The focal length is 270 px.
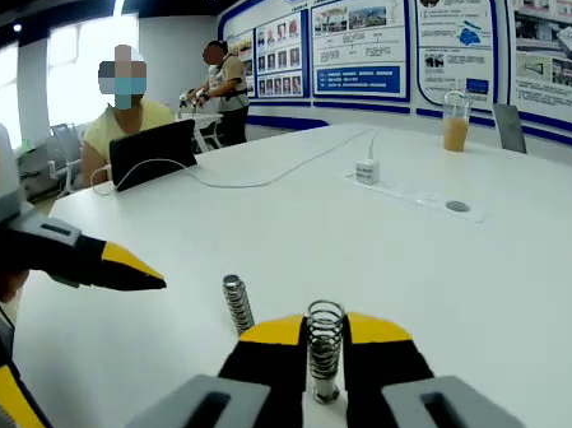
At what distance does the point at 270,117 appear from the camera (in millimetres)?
3588

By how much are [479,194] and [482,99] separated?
5.618 ft

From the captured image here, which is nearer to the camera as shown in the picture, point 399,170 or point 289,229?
point 289,229

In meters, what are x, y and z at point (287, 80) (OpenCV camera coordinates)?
(-0.024, -1.641, 3.039)

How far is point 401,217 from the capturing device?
340mm

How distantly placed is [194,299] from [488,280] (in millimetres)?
284

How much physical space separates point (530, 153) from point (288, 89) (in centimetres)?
274.5

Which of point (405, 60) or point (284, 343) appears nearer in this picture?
point (284, 343)

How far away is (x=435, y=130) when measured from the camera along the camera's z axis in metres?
1.864

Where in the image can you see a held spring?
(324, 339)

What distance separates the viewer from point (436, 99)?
1741 millimetres

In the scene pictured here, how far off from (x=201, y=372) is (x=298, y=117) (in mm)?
3240

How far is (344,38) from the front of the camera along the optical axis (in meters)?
2.166

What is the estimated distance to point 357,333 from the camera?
8.8cm

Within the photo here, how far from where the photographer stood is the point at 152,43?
3450 millimetres

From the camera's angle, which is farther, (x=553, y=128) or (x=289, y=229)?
(x=553, y=128)

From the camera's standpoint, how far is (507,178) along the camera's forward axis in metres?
0.428

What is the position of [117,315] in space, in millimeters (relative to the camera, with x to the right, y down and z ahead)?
(-166, 100, 209)
